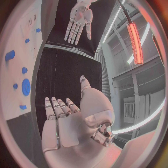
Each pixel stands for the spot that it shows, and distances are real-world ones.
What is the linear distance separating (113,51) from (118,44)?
407 millimetres

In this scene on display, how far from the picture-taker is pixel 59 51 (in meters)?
0.70

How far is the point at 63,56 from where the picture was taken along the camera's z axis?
725 mm

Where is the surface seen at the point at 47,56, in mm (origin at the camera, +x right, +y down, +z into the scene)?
(-567, -354, 601)

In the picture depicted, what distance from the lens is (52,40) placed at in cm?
67.2

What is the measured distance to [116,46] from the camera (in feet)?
5.99

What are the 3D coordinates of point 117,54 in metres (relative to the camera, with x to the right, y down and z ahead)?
(1.863, -1.263, 1.931)

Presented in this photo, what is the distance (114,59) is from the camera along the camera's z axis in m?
2.08

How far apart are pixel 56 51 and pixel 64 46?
0.22 metres

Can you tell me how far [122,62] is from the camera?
184.1cm

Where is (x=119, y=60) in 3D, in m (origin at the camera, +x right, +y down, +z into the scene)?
(1.965, -0.993, 1.912)

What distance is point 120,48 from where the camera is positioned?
1.73 meters

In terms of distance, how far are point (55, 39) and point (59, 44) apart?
0.482 ft

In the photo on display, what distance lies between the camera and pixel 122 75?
1.46m

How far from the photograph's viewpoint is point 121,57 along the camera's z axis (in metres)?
1.80
